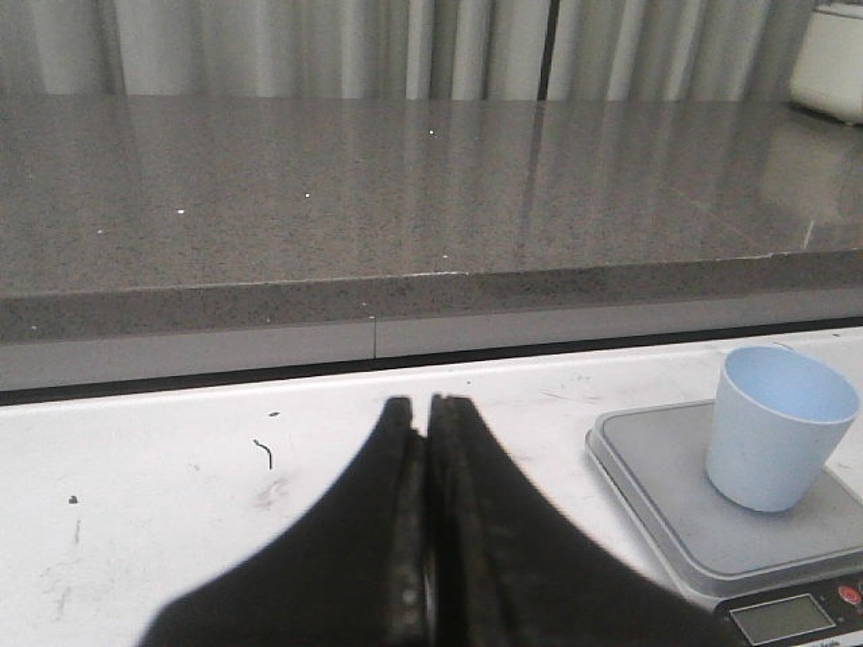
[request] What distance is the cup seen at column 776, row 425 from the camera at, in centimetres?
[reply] 37.0 centimetres.
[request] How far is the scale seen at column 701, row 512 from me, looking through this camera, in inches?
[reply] 16.1 inches.
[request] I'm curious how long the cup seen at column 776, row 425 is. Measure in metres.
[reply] 0.101 metres.
